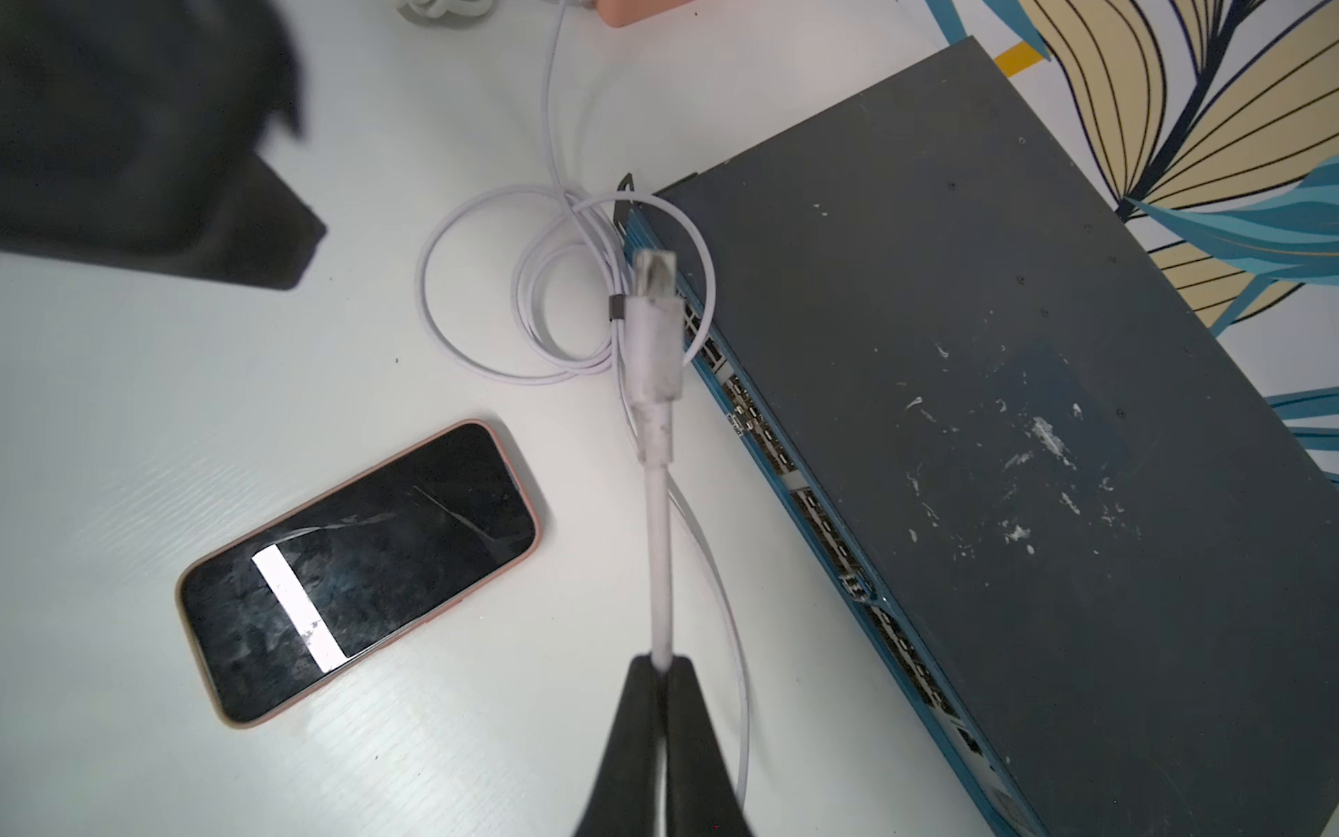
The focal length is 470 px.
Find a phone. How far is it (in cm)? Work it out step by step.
Position in the image: (369, 559)
Edge pixels: (317, 498), (392, 638)
Apparent span = sqrt((392 - 317)**2 + (638 - 498)**2) = 159 px
Real span ~ 7.2 cm
Distance = focal length * real span / apparent span = 470 * 7.2 / 159 = 21.3 cm
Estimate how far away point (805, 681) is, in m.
0.253
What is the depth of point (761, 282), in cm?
25.5
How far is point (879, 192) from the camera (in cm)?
28.3
